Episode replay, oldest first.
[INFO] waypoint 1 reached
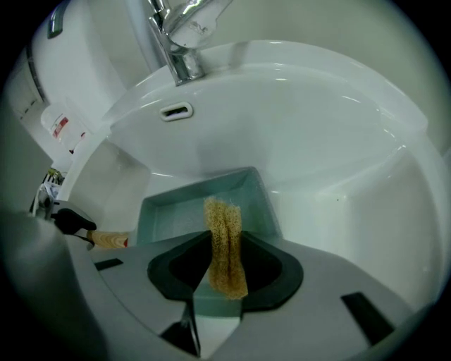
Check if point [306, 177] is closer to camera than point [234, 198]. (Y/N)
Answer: Y
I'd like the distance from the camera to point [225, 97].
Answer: 8.4 centimetres
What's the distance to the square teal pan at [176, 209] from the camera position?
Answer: 17.1 centimetres
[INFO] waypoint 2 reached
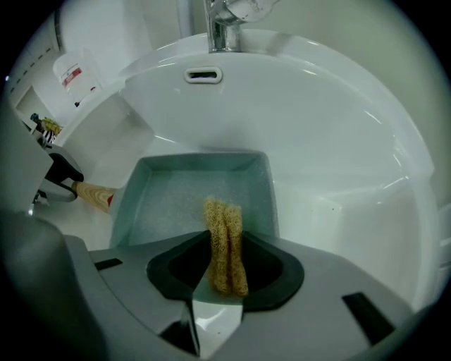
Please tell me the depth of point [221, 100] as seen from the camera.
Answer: 10.6 centimetres
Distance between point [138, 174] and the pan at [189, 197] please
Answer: 9.6 centimetres
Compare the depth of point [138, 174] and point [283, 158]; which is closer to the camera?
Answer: Point [283, 158]
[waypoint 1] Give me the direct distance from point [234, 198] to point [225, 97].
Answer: 12.6 centimetres
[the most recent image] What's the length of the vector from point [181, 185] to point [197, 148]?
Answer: 7.1 centimetres
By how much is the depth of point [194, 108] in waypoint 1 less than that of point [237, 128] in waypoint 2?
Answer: 2.3 centimetres
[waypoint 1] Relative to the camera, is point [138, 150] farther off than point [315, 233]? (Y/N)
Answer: Y
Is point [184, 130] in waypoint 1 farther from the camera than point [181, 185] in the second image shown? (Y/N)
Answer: N
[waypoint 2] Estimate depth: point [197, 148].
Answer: 18.0 centimetres
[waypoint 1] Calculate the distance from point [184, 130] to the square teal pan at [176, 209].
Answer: 12.8 centimetres
